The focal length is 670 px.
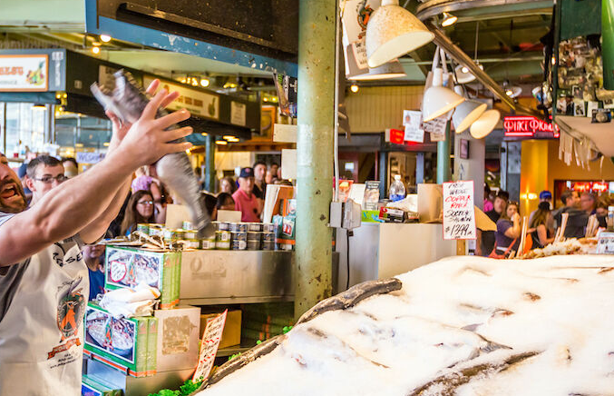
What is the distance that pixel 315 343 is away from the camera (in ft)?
8.74

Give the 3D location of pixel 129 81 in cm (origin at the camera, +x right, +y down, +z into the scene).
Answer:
(-49, -32, 181)

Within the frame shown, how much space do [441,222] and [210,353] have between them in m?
1.90

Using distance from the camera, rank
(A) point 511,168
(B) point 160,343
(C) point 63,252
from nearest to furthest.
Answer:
(C) point 63,252
(B) point 160,343
(A) point 511,168

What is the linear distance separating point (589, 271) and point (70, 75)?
822cm

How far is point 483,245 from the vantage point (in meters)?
10.3

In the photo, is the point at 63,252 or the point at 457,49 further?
the point at 457,49

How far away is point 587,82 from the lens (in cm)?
756

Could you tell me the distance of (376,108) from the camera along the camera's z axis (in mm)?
17446

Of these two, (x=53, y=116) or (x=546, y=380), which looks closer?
(x=546, y=380)

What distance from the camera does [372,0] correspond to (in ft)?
16.0

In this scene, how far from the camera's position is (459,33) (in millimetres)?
13199

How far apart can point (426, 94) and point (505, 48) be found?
911 cm

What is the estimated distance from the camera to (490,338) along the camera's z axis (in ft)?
8.14

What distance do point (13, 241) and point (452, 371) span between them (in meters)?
1.46

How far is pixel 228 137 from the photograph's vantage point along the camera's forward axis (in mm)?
13894

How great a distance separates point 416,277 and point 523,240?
2011 mm

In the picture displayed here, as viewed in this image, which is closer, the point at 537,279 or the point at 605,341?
the point at 605,341

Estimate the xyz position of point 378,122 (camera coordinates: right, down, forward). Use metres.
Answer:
(1.81, -1.94, 17.41)

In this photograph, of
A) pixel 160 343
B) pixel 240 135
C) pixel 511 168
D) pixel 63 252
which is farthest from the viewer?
pixel 511 168

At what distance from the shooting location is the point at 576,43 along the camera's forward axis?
744 centimetres

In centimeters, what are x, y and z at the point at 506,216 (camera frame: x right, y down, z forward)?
(304, 29, 1058)

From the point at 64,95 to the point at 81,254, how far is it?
26.5 feet
